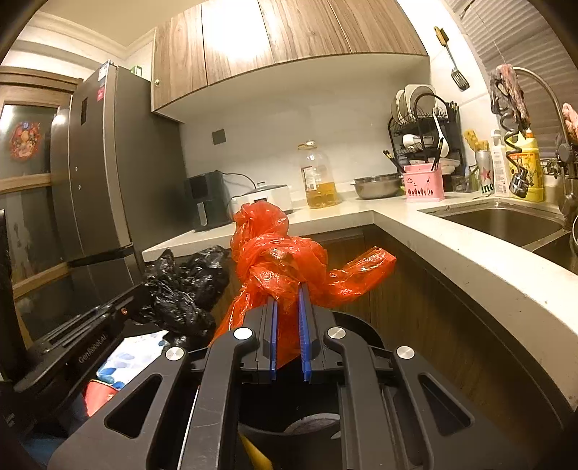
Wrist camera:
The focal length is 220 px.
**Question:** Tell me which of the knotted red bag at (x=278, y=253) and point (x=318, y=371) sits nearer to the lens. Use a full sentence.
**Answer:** Between the knotted red bag at (x=278, y=253) and point (x=318, y=371), the one closer to the camera is point (x=318, y=371).

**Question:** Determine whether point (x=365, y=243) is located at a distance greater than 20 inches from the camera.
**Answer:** yes

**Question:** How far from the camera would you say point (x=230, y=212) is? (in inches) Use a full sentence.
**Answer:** The camera sees point (x=230, y=212) at a depth of 49 inches.

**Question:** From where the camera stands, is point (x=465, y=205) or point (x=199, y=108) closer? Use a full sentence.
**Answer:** The nearer to the camera, of point (x=465, y=205) and point (x=199, y=108), is point (x=465, y=205).

